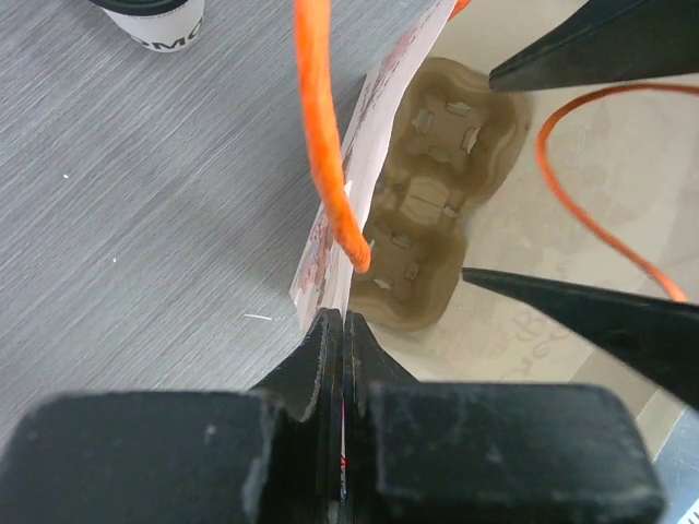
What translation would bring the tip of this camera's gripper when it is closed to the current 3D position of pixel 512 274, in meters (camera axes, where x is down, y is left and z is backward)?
(-0.014, -0.065, -0.014)

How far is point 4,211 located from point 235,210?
170mm

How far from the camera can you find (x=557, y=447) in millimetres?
32

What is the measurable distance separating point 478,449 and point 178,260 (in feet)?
1.179

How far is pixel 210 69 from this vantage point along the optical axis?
1.132 feet

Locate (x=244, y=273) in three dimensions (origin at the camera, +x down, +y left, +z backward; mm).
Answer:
(8, 92, -371)

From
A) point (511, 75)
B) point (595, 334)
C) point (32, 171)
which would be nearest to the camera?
point (595, 334)

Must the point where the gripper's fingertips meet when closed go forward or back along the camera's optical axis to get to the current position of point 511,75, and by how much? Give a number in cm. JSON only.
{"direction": "forward", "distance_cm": 2.4}

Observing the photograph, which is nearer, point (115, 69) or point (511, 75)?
point (511, 75)

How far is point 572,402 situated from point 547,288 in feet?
0.395

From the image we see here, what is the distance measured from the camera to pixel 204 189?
355 mm

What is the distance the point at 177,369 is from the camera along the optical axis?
0.367m

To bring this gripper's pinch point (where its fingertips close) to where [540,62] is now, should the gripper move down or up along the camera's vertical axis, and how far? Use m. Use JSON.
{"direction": "up", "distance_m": 0.095}

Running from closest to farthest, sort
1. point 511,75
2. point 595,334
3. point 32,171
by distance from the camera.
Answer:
point 595,334, point 511,75, point 32,171

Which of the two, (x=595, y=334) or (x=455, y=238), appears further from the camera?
(x=455, y=238)

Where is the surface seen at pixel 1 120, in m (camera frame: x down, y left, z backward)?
(-0.107, 0.258, -0.314)

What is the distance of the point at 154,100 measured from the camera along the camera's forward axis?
1.108 feet

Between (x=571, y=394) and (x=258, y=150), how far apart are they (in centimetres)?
35.7

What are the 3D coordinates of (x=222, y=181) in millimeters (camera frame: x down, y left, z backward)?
(-69, 107, -358)

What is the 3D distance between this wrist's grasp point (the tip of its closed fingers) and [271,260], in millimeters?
236

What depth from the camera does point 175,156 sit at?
1.136 feet

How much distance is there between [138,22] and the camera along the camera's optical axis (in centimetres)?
26.3

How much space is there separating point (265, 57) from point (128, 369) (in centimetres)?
28.5

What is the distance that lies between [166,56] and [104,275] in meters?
0.182

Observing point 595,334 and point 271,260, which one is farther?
point 271,260

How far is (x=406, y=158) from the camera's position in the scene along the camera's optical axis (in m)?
0.358

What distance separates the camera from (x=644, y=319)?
109 millimetres
